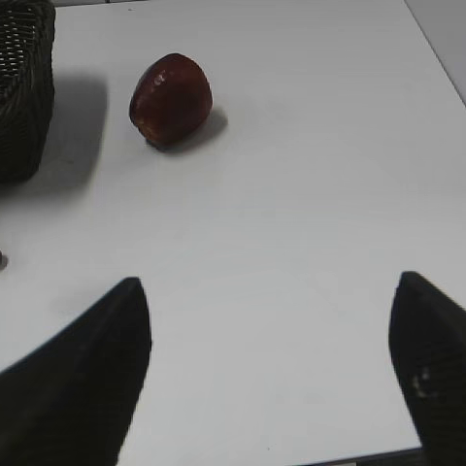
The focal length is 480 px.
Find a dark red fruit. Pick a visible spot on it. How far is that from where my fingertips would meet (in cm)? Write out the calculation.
Where the fingertips would meet: at (273, 315), depth ≈ 12.1 cm
Dark red fruit: at (171, 104), depth ≈ 44.9 cm
Ahead = object depth - fingertip depth = 44.9 - 12.1 = 32.8 cm
Right of the fingertips ≈ -9.9 cm
Down from the fingertips ≈ -13.0 cm
Total distance = sqrt(ahead^2 + right^2 + down^2) = sqrt(32.8^2 + (-9.9)^2 + (-13.0)^2) = 36.6 cm
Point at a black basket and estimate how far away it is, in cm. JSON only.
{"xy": [9, 33], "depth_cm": 50.0}
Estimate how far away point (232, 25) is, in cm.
61.9
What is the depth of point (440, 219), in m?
0.42
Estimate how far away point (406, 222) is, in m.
0.42
